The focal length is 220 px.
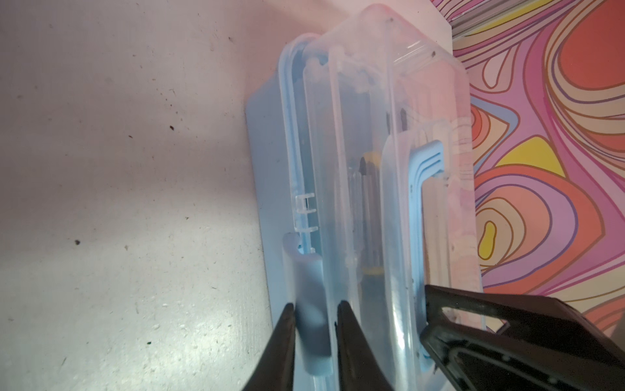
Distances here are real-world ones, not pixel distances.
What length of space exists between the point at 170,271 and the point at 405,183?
0.159 meters

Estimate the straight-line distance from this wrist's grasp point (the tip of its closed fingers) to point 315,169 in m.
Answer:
0.071

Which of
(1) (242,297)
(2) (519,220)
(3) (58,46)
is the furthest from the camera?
(2) (519,220)

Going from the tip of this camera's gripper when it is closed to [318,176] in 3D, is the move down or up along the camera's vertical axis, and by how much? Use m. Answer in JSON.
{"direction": "up", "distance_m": 0.060}

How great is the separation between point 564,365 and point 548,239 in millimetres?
563

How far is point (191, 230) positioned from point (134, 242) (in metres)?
0.032

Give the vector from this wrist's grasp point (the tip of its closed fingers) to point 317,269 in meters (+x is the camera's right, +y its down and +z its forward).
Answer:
(0.002, -0.019, 0.001)

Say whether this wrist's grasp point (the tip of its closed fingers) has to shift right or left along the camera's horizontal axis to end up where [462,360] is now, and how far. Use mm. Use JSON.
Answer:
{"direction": "right", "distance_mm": 75}

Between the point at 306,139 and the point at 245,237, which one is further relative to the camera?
the point at 245,237

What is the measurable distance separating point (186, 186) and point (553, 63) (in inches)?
28.27

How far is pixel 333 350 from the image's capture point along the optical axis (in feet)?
0.300

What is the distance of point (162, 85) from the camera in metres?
0.147

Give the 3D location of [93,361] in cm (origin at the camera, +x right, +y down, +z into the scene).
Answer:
(-12.6, 9.0, 12.4)

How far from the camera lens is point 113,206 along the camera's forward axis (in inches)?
5.14

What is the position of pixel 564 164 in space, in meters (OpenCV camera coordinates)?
(0.524, -0.053, 0.456)

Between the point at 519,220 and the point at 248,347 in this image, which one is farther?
the point at 519,220

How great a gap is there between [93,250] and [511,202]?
2.361ft

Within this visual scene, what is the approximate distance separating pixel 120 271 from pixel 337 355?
0.448ft

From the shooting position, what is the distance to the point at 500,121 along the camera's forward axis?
533 millimetres

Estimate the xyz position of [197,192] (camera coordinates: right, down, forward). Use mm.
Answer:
(-86, 0, 160)

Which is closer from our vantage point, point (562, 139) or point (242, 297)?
point (242, 297)

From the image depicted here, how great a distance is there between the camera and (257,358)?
0.187 metres

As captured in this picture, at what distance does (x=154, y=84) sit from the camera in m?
0.144

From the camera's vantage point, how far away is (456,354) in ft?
0.360

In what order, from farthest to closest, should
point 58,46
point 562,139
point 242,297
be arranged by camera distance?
point 562,139, point 242,297, point 58,46

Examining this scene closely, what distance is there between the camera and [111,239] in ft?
0.426

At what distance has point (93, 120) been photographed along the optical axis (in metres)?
0.126
